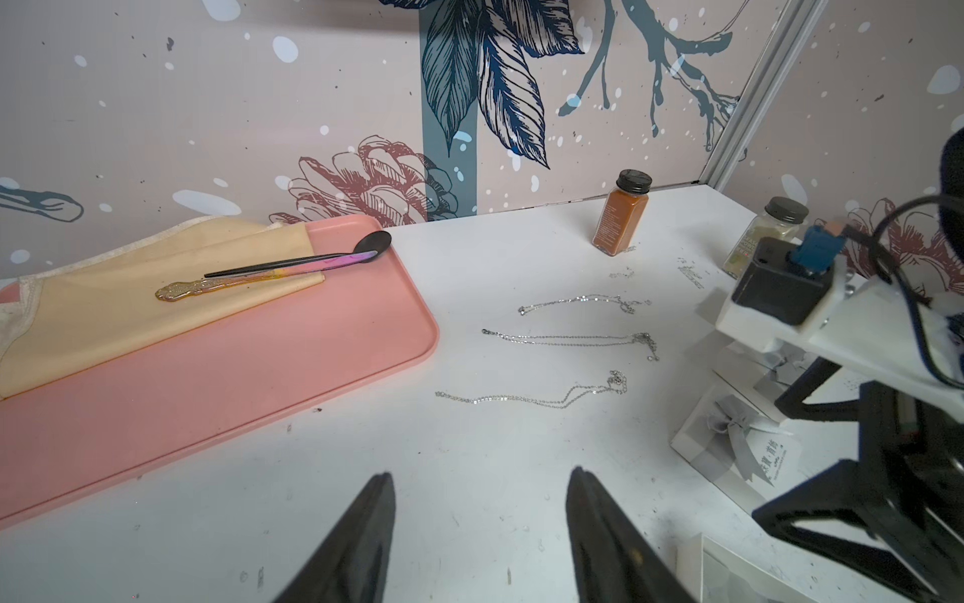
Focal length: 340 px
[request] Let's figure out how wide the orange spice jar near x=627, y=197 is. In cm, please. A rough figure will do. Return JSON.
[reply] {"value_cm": 5}
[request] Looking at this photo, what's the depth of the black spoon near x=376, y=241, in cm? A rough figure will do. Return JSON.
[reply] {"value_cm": 44}
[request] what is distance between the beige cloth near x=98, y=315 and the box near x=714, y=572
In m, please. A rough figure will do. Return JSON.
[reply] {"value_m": 0.56}
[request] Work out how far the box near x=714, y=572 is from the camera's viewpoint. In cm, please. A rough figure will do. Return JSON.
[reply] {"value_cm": 23}
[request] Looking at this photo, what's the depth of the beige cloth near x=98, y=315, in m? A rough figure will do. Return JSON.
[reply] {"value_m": 0.33}
